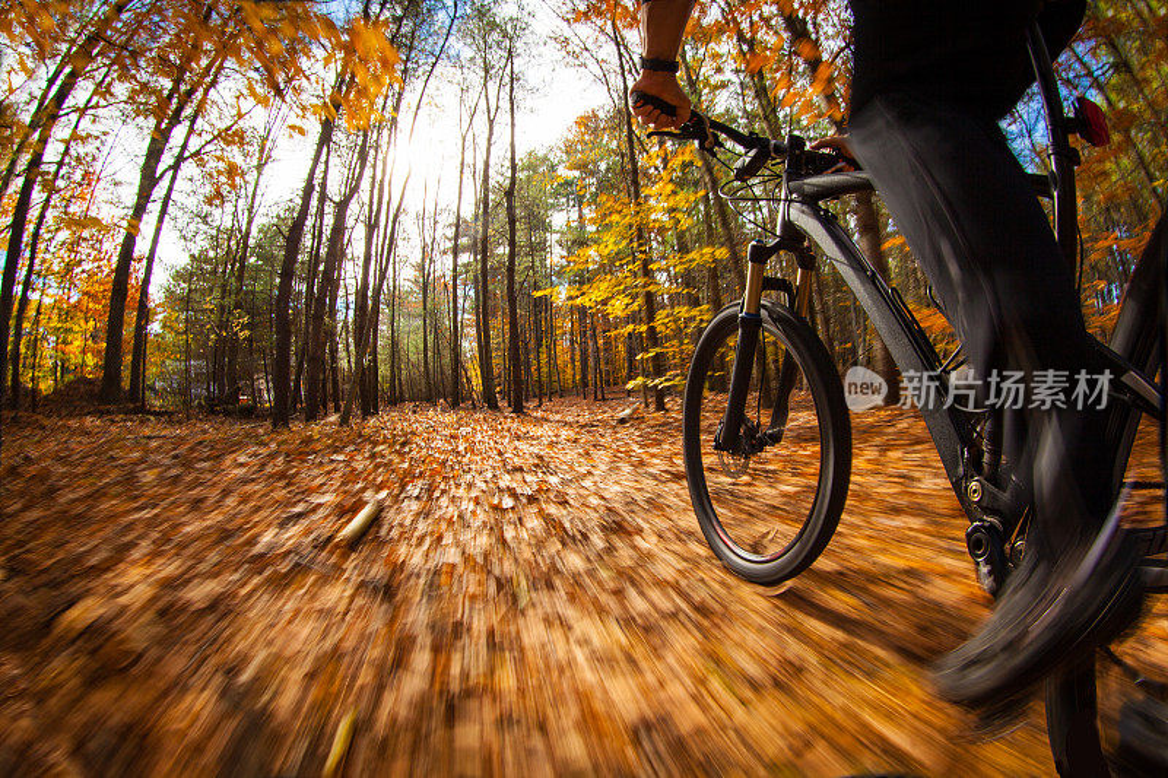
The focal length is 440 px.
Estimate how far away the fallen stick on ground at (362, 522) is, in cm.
216.2
